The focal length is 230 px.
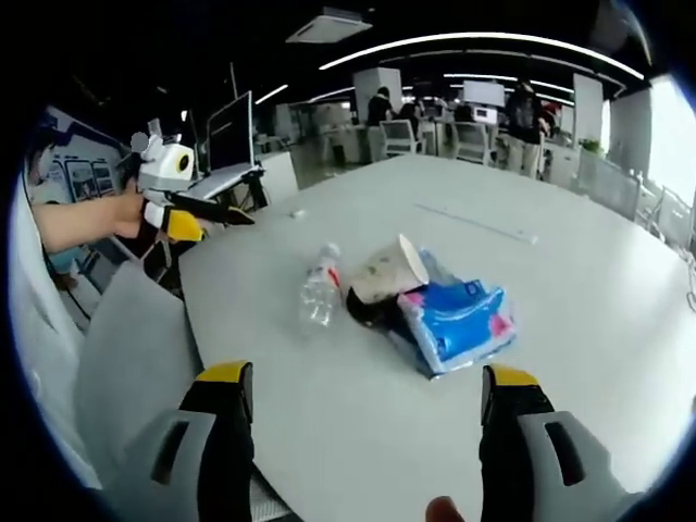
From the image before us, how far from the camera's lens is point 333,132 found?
4.150 meters

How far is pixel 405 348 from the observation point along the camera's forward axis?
0.245m

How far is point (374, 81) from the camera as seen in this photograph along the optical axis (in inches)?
138.66

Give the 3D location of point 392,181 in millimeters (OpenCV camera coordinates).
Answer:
(101, -294, 757)

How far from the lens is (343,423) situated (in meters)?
0.193

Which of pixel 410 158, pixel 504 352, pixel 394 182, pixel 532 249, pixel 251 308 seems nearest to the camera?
pixel 504 352

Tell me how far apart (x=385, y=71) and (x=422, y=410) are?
5.287m

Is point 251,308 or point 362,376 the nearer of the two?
point 362,376

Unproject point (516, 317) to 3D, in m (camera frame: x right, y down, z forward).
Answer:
(0.213, 0.071, 0.263)

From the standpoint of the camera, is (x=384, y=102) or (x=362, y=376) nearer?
(x=362, y=376)

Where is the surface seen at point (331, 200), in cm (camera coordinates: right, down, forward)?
(-9.5, -19.5, 66.4)

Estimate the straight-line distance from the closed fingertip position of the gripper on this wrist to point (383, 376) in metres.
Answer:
0.126

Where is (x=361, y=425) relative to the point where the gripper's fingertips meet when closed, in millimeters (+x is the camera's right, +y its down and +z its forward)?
(-13, 104, 62)

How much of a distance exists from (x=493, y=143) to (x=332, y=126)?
3429 millimetres

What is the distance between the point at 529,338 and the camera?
23.2 centimetres

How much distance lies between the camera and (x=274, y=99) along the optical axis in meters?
3.683

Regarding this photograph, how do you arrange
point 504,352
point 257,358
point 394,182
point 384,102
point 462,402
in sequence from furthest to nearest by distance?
point 384,102, point 394,182, point 257,358, point 504,352, point 462,402

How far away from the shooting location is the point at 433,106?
2.809 m

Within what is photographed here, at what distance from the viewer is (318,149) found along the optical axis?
4484 millimetres

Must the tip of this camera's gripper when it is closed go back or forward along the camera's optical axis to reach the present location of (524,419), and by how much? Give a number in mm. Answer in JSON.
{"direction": "back", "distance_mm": 77}

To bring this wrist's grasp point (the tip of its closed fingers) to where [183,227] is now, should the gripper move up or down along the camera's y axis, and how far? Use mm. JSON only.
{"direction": "up", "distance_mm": 91}

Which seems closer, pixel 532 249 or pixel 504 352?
pixel 504 352

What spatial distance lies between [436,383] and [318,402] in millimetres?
130

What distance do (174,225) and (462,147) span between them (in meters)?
2.951

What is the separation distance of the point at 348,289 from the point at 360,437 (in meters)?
0.218

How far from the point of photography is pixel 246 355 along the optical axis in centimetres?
26.8

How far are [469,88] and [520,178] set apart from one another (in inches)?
109.55
